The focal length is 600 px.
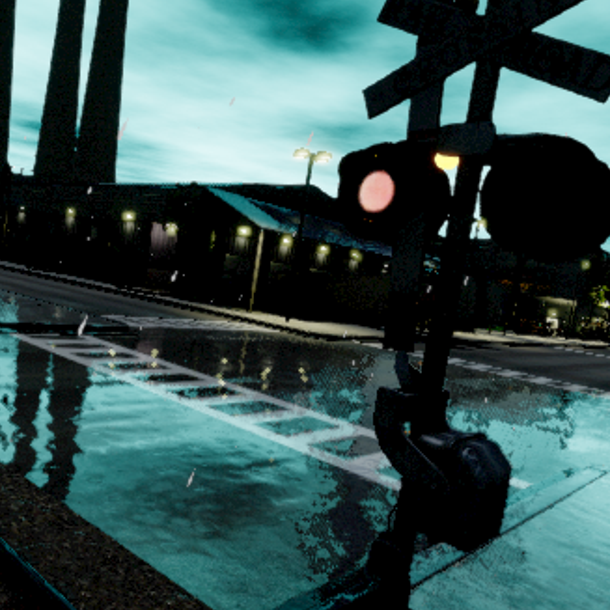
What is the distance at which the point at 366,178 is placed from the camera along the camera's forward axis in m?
4.84

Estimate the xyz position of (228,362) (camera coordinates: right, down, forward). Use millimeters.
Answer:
(-2461, 1862, 18548)

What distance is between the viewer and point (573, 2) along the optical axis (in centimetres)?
409

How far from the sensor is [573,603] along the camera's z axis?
5.84 meters

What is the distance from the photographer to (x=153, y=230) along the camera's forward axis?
44202 millimetres

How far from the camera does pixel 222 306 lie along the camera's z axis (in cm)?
4014

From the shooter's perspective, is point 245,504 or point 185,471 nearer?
point 245,504

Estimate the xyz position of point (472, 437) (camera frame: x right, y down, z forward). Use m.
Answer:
(1.22, 0.99, 4.49)

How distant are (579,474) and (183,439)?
22.5ft

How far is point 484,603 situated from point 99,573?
11.4 ft

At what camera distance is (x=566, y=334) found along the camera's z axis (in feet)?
262

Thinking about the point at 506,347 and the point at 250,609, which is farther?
the point at 506,347

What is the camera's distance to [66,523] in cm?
594

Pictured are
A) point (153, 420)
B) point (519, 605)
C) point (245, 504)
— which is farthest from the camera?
point (153, 420)

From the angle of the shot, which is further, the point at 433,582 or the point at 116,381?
the point at 116,381

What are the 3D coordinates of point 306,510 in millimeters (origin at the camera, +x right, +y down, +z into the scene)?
(1, 2674, 7642)

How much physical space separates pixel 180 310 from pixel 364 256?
87.3ft

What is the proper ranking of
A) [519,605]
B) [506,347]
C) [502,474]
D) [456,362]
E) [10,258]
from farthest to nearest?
[10,258]
[506,347]
[456,362]
[519,605]
[502,474]

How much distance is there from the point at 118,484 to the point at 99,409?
3639 millimetres

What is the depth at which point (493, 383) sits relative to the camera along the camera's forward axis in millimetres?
24007

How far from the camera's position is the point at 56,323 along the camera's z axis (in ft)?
62.6

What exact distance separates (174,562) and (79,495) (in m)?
1.83

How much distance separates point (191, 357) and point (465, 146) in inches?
592
